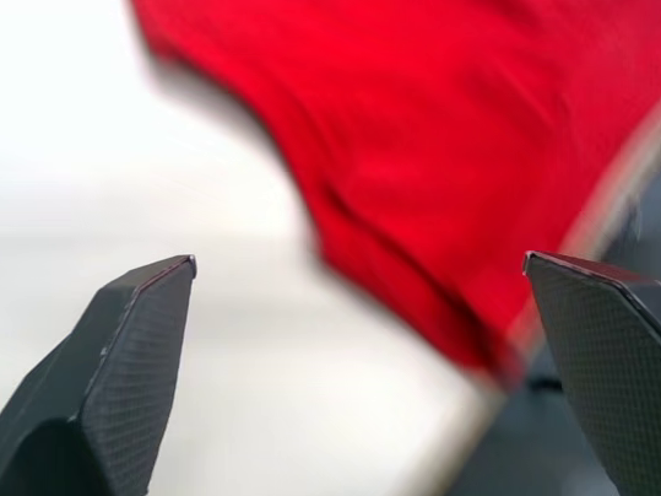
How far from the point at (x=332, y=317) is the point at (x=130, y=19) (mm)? 177
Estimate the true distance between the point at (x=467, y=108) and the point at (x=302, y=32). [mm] 91
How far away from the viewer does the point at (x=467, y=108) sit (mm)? 239
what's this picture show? A red piece of fabric on a white surface, seen out of focus between two dark gripper fingers.
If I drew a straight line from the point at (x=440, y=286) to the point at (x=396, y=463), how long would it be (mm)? 68
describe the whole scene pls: A blurry close view of a white surface with a crumpled red cloth lying across the upper right. Two dark gripper fingers with textured inner faces come in from the lower left and right edges. Past the edge of the white surface on the right it's dark grey and out of focus.
